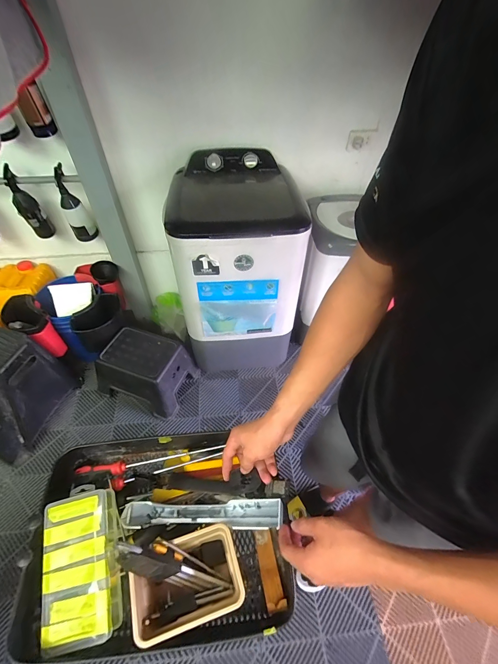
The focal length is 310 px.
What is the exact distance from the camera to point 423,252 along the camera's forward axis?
9.84 inches

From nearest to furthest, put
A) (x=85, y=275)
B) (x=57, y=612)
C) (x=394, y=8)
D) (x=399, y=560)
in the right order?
(x=399, y=560), (x=57, y=612), (x=394, y=8), (x=85, y=275)

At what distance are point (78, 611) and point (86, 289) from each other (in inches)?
48.61

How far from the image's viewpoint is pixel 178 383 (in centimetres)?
136.9

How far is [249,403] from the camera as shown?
1.440m

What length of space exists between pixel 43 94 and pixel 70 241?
0.646 metres

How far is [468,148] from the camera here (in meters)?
0.202

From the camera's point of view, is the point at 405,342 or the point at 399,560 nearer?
the point at 405,342

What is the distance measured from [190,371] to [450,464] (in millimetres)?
1270

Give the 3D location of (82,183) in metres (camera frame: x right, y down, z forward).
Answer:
(-0.650, -0.580, 1.199)

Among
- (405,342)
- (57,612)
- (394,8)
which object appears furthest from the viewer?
(394,8)

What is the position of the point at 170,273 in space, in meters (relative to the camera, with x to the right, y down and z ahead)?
(-0.426, -0.314, 1.655)

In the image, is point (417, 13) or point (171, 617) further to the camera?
point (417, 13)

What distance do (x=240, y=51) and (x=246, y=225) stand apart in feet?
1.613

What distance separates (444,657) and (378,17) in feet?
6.468

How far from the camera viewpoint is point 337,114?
1.140 metres

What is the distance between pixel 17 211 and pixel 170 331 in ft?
2.801

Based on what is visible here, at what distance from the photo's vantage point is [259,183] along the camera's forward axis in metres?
1.170

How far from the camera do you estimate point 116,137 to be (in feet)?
3.568

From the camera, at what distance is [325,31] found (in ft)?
2.961

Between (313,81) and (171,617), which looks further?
(313,81)

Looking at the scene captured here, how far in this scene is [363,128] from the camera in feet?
3.896

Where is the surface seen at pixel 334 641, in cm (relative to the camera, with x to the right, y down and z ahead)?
(26.8, 96.9, 95.9)
